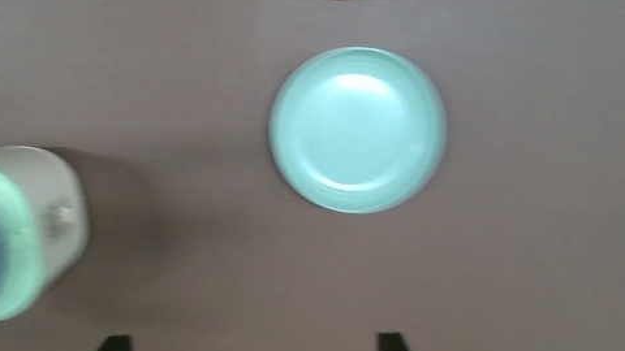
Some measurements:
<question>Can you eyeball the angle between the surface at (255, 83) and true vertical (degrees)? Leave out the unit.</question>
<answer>90</answer>
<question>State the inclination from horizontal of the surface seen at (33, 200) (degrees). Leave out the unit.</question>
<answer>85</answer>
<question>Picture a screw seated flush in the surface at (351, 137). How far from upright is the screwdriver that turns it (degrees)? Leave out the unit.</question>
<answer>1</answer>
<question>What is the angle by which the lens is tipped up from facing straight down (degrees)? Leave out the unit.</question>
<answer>11</answer>
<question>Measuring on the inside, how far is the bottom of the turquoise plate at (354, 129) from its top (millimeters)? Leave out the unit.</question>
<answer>15</answer>
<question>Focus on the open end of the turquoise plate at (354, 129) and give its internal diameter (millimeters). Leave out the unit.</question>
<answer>187</answer>
